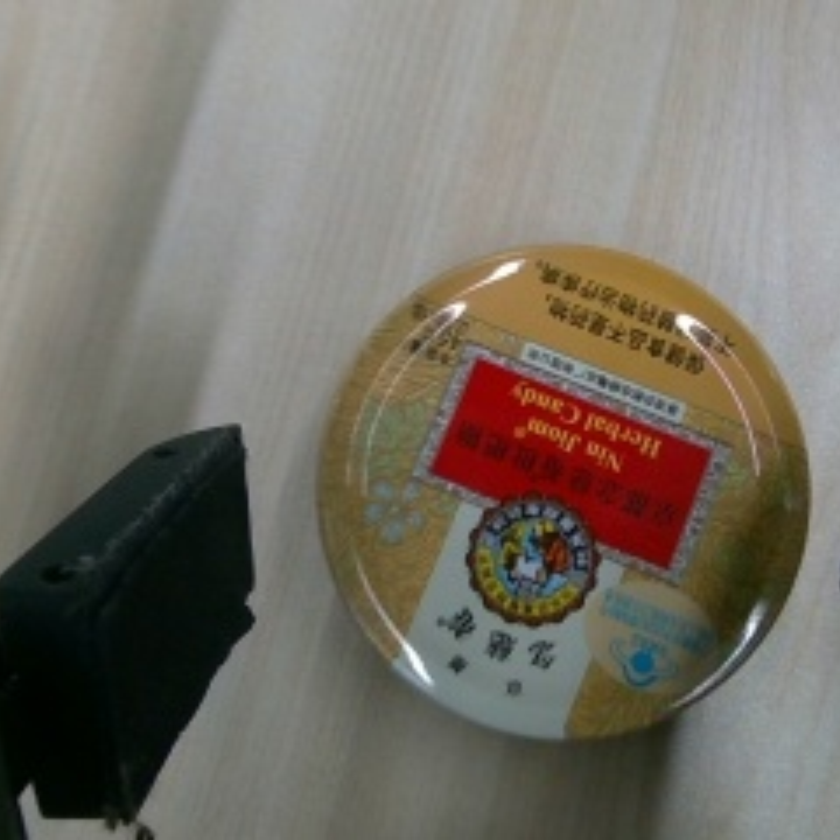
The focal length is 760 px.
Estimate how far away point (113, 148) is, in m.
0.138
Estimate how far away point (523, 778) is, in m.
0.128
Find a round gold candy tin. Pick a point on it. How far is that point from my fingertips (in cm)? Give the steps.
Where the fingertips would meet: pixel (548, 470), depth ≈ 11.4 cm
Round gold candy tin: pixel (561, 467), depth ≈ 10.9 cm
Ahead = object depth - fingertip depth = 10.9 - 11.4 = -0.5 cm
Right of the fingertips ≈ 0.2 cm
Down from the fingertips ≈ -0.1 cm
Straight-line distance = sqrt(ahead^2 + right^2 + down^2) = sqrt((-0.5)^2 + 0.2^2 + (-0.1)^2) = 0.5 cm
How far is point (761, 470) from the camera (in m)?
0.109
